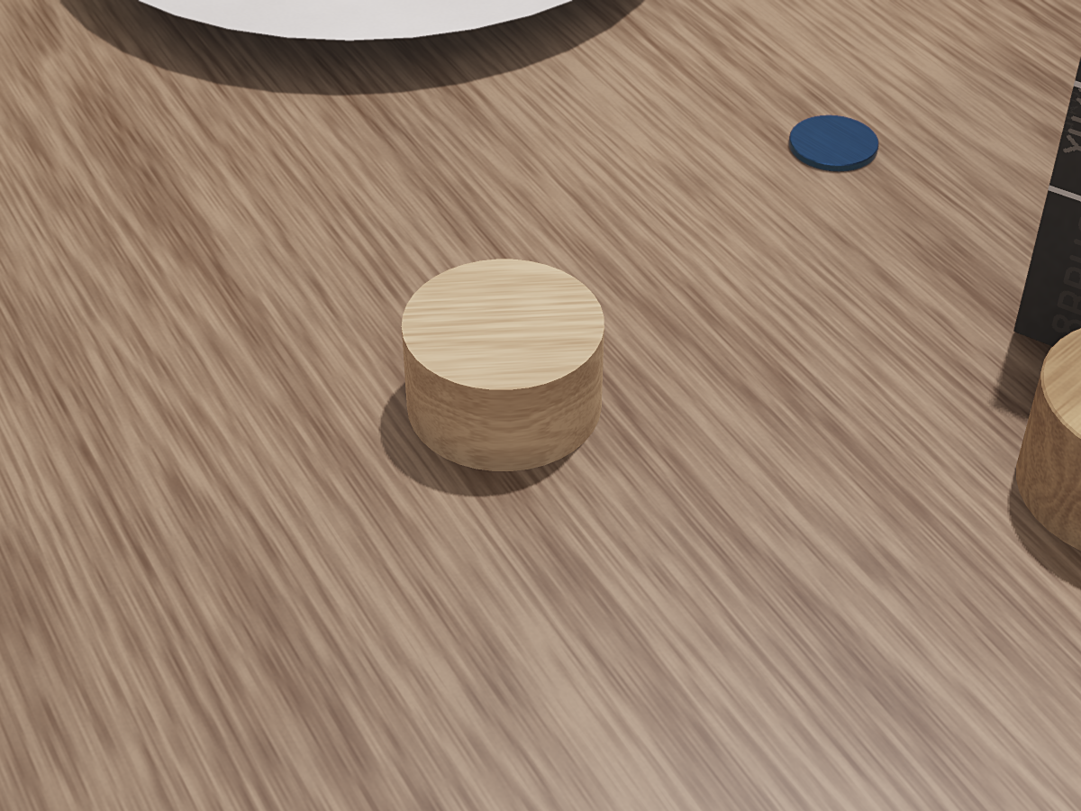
Question: Compare the depth of the cylinder at (504,364) and the coin at (833,143); which is closer to the camera? Tell me briefly.
Answer: Closer: the cylinder

Question: Tell me the distance from the camera to the surface at (888,2). Answer in mm. No need to be exact. Tell me briefly.
Answer: About 463 millimetres.

Question: Camera distance of the surface at (161,397), in mm? No need to be exact. Tell me briefly.
Answer: Maybe 348 millimetres.

Question: How far is the cylinder at (504,364) from the surface at (17,727), in mm? No need to be exact. Answer in a sentence.
Answer: The distance is about 107 millimetres.

Question: Which of the surface at (17,727) and the surface at (452,309) is the camera farther from? Tell me briefly.
Answer: Farther: the surface at (452,309)

Question: How far away does the surface at (62,700) sit from the point where this was shot, in mm? No need to be exact. Answer in a sentence.
Answer: The depth is 293 millimetres.

Question: In three-dimensional space, how far apart are the surface at (1037,414) and the coin at (833,143), in mm? No need to be exact. Answer in a sentence.
Answer: It's about 115 millimetres.

